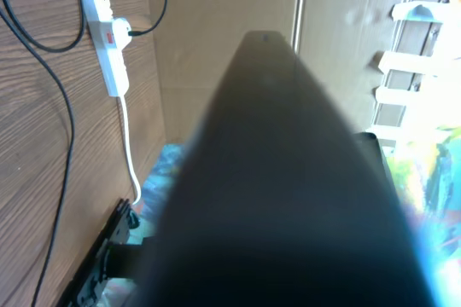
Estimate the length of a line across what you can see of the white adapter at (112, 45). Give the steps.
Physical size ~ 6.8 cm
Edges: (95, 50), (130, 40)
Size in pixels = sqrt((130 - 95)**2 + (50 - 40)**2) = 36 px
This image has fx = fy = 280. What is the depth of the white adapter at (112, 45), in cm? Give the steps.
Distance = focal length * physical size / size in pixels = 280 * 6.8 / 36 = 52.9 cm
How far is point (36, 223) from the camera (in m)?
0.38
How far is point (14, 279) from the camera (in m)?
0.34
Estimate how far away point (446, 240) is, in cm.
124.7
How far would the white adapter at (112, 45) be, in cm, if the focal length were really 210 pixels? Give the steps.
Distance = focal length * physical size / size in pixels = 210 * 6.8 / 36 = 39.7 cm
